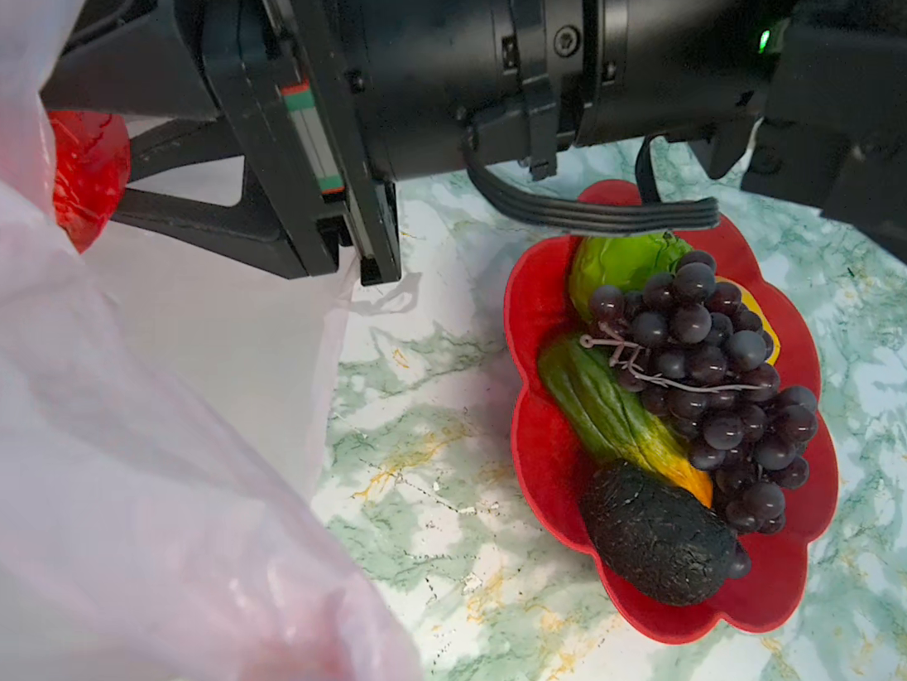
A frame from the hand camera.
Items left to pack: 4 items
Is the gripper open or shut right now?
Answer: Closed around a red object
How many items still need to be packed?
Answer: There are 4 items left to pack.
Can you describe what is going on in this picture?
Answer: A black robot gripper reaches across the top of the view with a shiny red object at its fingertips, next to a pale, translucent plastic bag. Beside it, a red scalloped dish holding dark grapes, a dark bumpy avocado-like item and some green produce sits on a marbled surface.
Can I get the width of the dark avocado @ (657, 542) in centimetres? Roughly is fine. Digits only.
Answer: 5
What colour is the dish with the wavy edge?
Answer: Red
